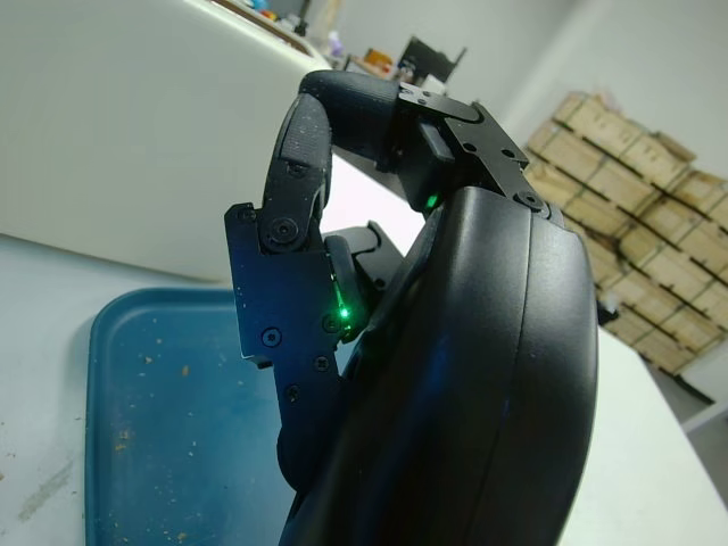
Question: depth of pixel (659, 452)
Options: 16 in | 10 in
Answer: 16 in

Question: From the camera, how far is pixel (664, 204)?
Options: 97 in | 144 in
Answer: 97 in

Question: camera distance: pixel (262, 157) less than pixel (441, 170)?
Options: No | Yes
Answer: No

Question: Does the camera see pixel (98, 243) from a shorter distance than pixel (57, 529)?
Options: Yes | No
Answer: No

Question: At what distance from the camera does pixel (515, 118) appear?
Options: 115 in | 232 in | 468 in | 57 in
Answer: 115 in

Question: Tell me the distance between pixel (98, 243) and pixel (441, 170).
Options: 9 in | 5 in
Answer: 9 in

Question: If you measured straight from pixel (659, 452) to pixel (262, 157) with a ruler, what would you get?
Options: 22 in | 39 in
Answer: 22 in

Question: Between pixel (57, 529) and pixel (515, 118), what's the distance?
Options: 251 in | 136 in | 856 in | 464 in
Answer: 136 in

